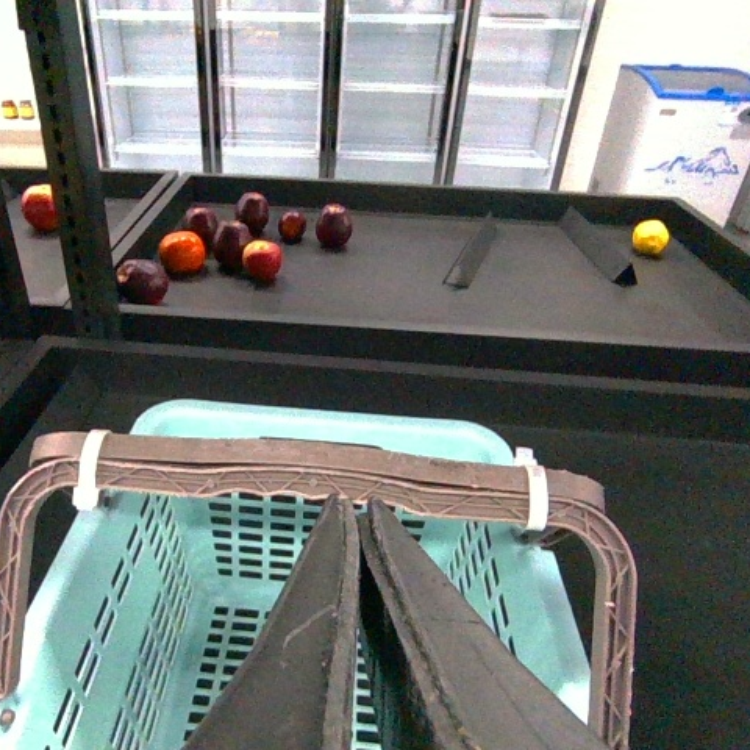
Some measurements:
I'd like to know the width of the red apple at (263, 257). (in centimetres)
About 7.3 cm
